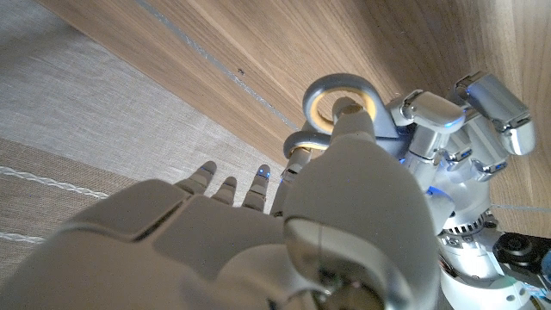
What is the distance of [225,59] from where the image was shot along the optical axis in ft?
1.178

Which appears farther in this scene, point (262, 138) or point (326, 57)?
point (262, 138)

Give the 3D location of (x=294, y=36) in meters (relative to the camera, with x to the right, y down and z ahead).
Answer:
(0.021, -0.164, 0.271)

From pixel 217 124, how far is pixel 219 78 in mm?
237

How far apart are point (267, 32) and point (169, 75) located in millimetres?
328

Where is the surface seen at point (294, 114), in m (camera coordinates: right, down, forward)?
(0.035, -0.099, 0.439)

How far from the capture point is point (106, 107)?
0.473 m

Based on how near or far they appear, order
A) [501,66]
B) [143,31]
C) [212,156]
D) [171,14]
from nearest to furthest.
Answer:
1. [501,66]
2. [171,14]
3. [143,31]
4. [212,156]

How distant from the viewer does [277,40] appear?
28.5 cm

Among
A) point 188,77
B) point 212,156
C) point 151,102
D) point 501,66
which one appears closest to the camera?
point 501,66

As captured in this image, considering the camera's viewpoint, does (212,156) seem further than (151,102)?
Yes

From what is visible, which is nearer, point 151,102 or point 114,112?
point 114,112

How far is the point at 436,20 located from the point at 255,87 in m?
0.292

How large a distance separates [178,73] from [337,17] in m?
0.387

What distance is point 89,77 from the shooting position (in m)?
0.459

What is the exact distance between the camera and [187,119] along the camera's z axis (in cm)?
58.3

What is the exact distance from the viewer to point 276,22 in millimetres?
262

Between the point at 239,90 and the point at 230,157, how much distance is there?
0.907 ft

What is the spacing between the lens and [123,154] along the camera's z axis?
488 millimetres

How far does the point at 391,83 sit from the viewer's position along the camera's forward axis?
0.280 meters

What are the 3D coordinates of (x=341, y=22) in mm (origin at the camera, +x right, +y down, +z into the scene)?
(76, -156, 233)

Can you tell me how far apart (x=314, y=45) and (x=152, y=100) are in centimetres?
48.0

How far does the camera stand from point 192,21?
1.012 feet
